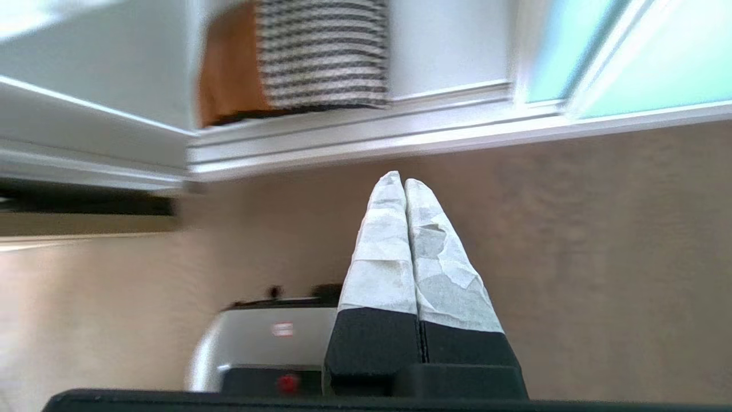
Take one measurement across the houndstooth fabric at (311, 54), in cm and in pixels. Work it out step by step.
True size ~ 23.9 cm
Opposite edges: (258, 54), (386, 54)
Size in the image = 386 - 258 = 128 px
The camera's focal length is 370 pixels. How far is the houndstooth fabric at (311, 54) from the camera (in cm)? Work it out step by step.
Depth = focal length * true size / size in the image = 370 * 23.9 / 128 = 69.1 cm
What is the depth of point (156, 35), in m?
0.790
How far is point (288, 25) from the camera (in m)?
0.662
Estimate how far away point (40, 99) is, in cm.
60.1
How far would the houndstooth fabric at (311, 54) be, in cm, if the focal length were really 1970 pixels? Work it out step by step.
Depth = focal length * true size / size in the image = 1970 * 23.9 / 128 = 367.8 cm
